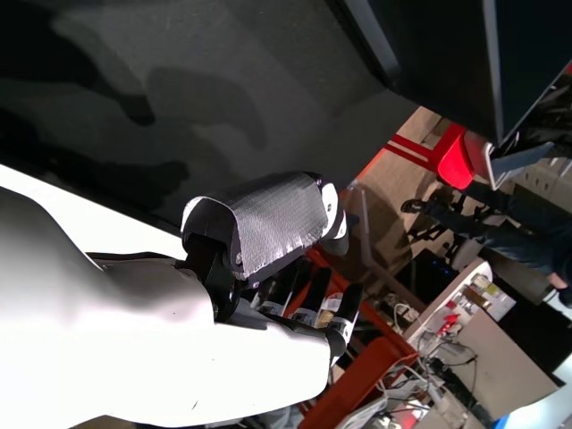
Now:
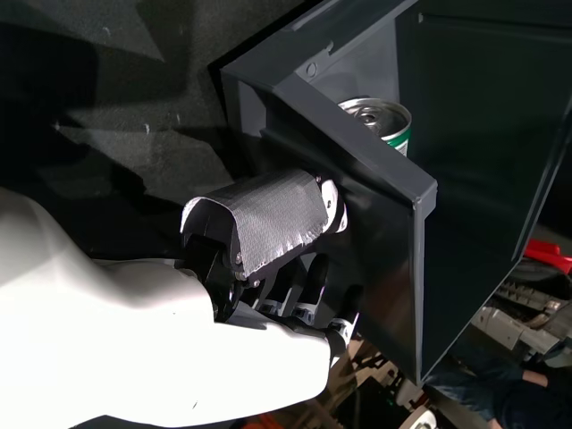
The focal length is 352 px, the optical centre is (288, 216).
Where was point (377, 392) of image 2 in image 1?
[432, 263]
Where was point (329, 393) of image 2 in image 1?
[386, 264]
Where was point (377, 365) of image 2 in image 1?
[432, 237]
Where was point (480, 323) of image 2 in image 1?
[544, 191]
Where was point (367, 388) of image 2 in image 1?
[423, 259]
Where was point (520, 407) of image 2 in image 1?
out of view
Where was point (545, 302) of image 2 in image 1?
out of view
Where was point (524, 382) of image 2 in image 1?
out of view
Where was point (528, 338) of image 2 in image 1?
out of view
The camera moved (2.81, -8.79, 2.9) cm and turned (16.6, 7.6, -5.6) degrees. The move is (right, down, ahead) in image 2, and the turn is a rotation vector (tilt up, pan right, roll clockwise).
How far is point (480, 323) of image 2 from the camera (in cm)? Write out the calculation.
Same point in image 1: (544, 191)
Lens distortion: small
Without the rotation = (544, 191) rotated by (-16.6, -7.6, 5.6) degrees = (481, 314)
Shift in y = 314 - 323 = -9 px, too small to triangulate
Estimated depth ≈ 319.8 cm
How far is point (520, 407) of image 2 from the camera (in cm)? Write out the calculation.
Same point in image 1: out of view, so can't triangulate
Estimated depth ≈ 172.6 cm
